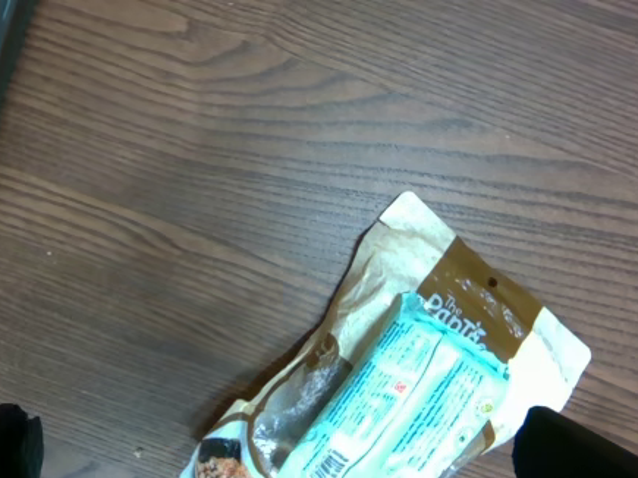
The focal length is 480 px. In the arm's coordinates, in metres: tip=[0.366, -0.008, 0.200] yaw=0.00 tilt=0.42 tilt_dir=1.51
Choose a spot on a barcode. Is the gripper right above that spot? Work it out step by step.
Barcode: pixel (329, 469)
Spot straight below the gripper: (250, 306)
Offset right in the image ≈ 0.044 m
Offset up in the image ≈ -0.082 m
Image right, in the arm's axes = (cos(yaw), sin(yaw)) = (cos(0.00), sin(0.00)) = (1.000, 0.000)
Image up, in the arm's axes = (-sin(yaw), cos(yaw)) = (0.000, 1.000)
Move = offset right × image right + offset up × image up = 0.044 × (1.000, 0.000) + (-0.082) × (0.000, 1.000) = (0.044, -0.082) m
Goal = tip + move = (0.366, -0.008) + (0.044, -0.082) = (0.410, -0.090) m
Length of the move = √(0.044² + (-0.082)²) = 0.093 m
Lined up (within 0.02 m)? 0.093 ≥ 0.02, so no
